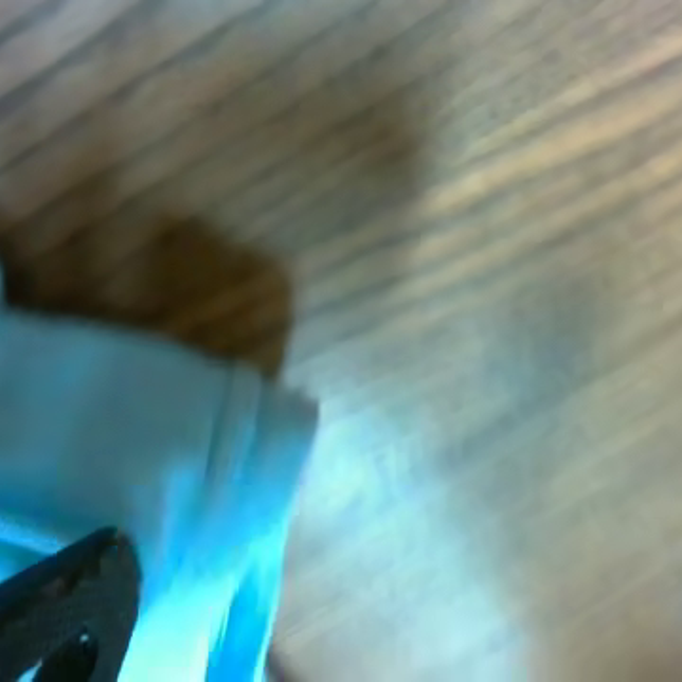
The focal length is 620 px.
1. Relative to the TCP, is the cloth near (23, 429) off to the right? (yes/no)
no
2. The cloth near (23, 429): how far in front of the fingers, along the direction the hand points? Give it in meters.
0.022 meters
